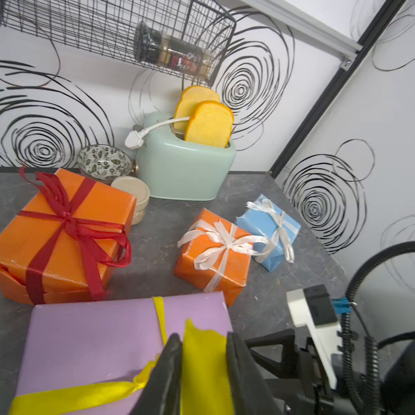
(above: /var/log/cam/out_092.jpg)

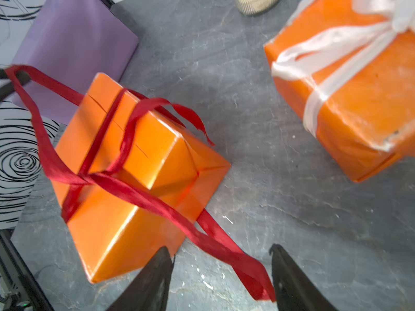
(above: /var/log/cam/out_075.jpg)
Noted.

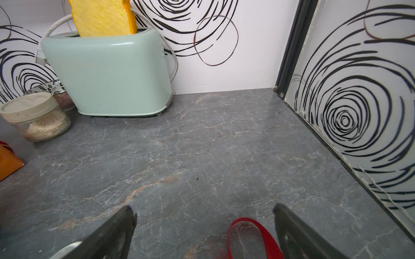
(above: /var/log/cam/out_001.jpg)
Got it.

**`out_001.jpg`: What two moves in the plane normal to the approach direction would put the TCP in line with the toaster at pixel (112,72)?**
7.0 inches to the left and 2.2 inches up in the gripper's own frame.

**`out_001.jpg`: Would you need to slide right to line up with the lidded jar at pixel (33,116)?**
No

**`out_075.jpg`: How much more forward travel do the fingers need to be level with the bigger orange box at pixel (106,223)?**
That'd be 1.9 inches.

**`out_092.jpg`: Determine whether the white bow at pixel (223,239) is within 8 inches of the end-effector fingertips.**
No

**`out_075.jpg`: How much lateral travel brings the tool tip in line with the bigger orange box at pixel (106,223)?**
Something like 3.9 inches to the left.

